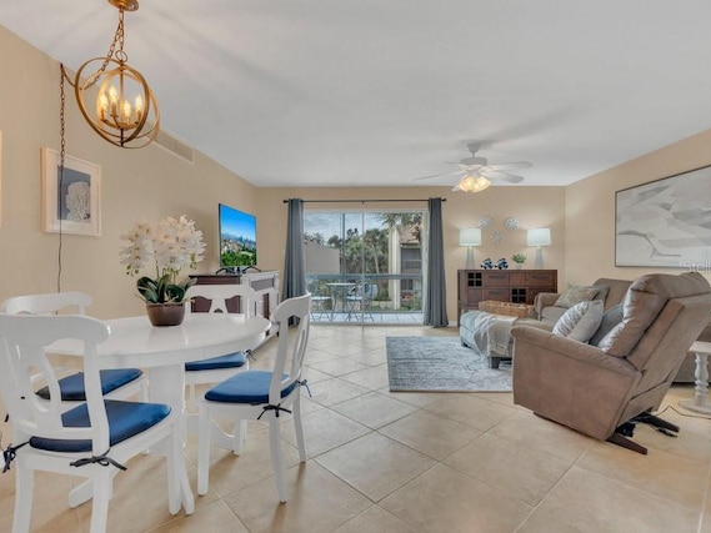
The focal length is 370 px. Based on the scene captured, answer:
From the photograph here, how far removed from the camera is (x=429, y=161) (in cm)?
469

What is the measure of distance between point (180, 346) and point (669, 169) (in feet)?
16.7

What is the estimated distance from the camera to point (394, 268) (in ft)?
21.3

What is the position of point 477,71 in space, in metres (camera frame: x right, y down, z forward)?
(0.83, -1.33, 2.48)

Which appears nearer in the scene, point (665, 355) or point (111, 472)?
point (111, 472)

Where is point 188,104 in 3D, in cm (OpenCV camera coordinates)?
(-137, -133, 300)

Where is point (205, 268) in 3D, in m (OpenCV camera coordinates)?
(-1.87, 0.03, 4.58)

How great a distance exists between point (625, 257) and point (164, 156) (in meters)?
5.47

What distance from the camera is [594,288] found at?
4.54 m

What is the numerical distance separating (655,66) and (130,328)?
3563 mm

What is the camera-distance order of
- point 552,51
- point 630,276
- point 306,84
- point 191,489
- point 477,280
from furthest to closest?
1. point 477,280
2. point 630,276
3. point 306,84
4. point 552,51
5. point 191,489

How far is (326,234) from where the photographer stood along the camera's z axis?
650 cm

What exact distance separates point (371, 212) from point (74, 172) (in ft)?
14.7

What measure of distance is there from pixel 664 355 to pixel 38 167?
12.7 feet

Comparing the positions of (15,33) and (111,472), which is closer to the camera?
(111,472)

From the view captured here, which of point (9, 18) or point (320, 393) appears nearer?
point (9, 18)

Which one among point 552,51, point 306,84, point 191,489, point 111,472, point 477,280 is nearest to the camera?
point 111,472

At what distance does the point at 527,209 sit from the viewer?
616cm

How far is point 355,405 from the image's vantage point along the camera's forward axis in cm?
281

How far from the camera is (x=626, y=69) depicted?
2441 millimetres

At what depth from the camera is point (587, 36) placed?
6.85 feet

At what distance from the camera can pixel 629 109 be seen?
10.1 feet

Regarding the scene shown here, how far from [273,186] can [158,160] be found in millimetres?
2820
